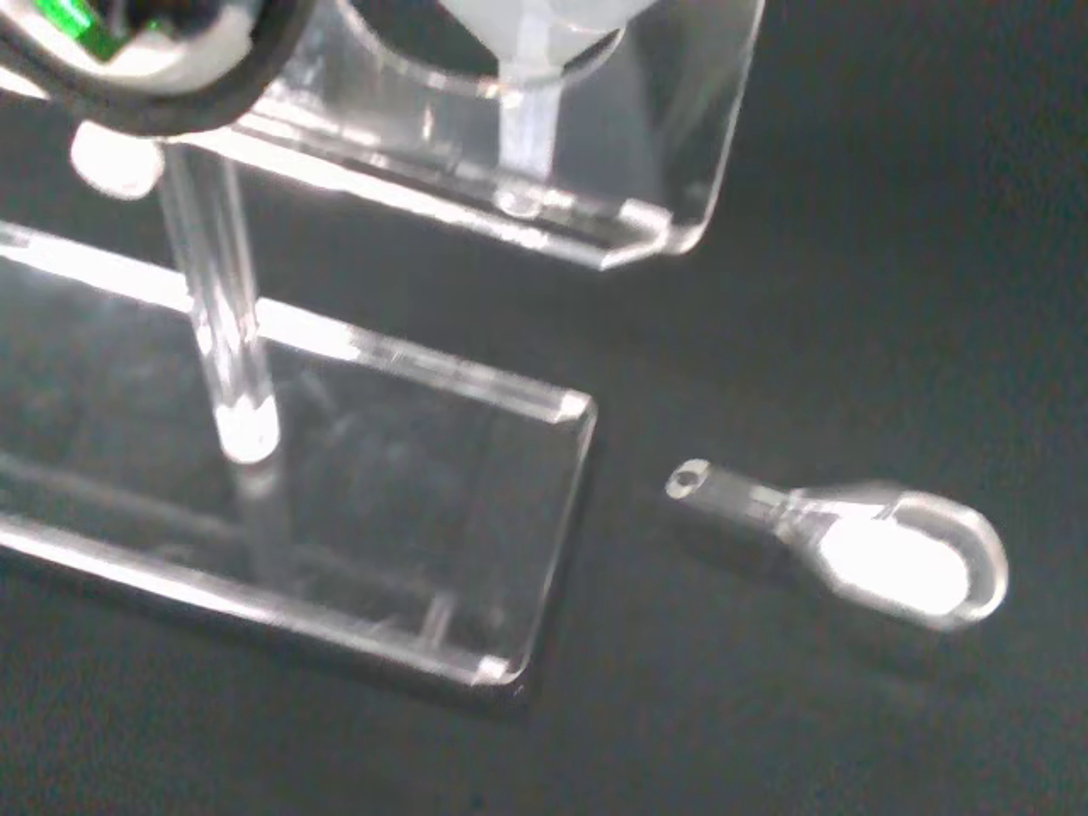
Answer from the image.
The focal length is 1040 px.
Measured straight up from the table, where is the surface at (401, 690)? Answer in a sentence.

It's 0.0 centimeters up.

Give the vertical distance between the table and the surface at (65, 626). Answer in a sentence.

It's 0.0 centimeters up.

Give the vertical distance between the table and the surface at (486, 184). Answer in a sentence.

Its height is 17.8 centimeters.

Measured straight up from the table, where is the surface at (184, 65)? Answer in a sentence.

It's 18.8 centimeters up.

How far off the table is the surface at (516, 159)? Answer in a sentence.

Its height is 18.0 centimeters.

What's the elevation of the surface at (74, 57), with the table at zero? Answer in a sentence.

Its height is 18.5 centimeters.

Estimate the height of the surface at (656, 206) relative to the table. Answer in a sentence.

Its height is 18.1 centimeters.

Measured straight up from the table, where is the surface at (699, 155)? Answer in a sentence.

It's 18.4 centimeters up.

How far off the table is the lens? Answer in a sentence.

It's 29.6 centimeters up.

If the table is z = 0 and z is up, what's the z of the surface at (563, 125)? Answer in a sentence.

It's 18.3 centimeters up.

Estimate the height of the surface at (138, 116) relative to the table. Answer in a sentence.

Its height is 18.1 centimeters.

